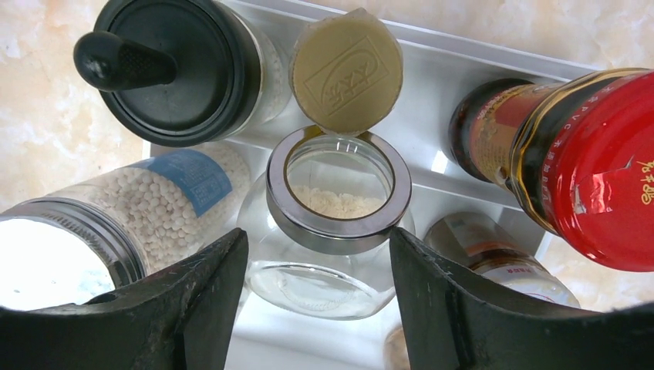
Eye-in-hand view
Does the white stepped tray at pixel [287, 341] lie left or right of the jaws?
left
State the lateral offset of the round jar at pixel [325, 203] with respect to the gripper tips.
right by 0.3 cm
find the forward offset of the white stepped tray from the fingertips along the gripper's pointing direction
0.6 cm
